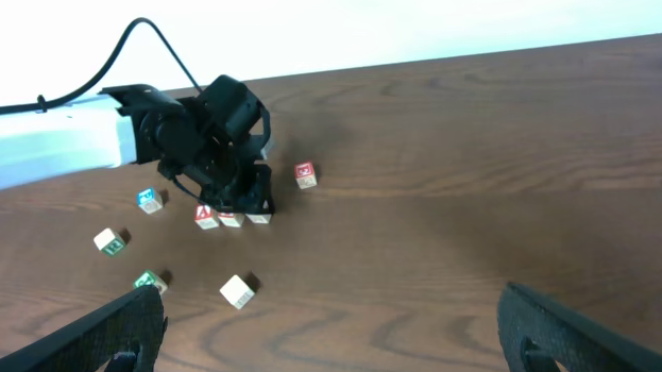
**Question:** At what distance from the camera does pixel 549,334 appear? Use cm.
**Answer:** Approximately 7.2 centimeters

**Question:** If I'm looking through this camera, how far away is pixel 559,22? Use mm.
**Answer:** Approximately 669 millimeters

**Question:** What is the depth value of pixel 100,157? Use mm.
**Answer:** Approximately 309 millimeters

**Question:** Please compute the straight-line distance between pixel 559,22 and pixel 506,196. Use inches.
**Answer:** Approximately 16.1 inches

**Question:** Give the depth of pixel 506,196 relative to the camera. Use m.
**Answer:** Approximately 0.514 meters

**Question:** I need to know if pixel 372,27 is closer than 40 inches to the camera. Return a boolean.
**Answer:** True

